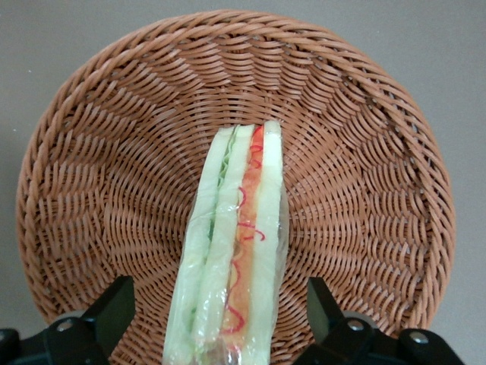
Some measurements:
From the viewpoint of this photo, the basket at (99, 152) is 0.223 m away.
On the wrist cam picture, the sandwich at (236, 252) is away from where the fingers aim, vertically, by 0.022 m up.
Taken left-right from the claw, the sandwich at (236, 252) is located 0.008 m right.
To point straight at the basket at (99, 152), the robot's hand shifts in its camera picture up.
Relative to the jaws, the side-to-side position of the basket at (99, 152) is 0.098 m left.
